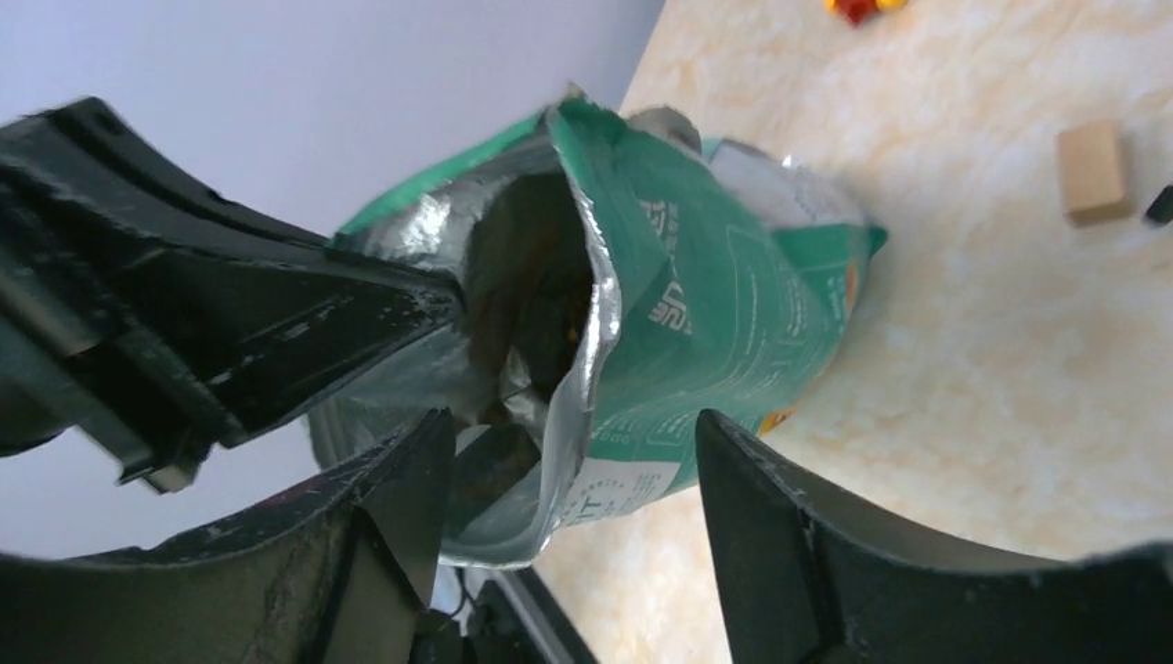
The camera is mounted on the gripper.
(1) what length is the wooden cube
A rough figure will do.
Solution: 54 mm.
(2) Can you tell how far the wooden cube is from the camera? A rough figure will do.
Solution: It's 311 mm away.
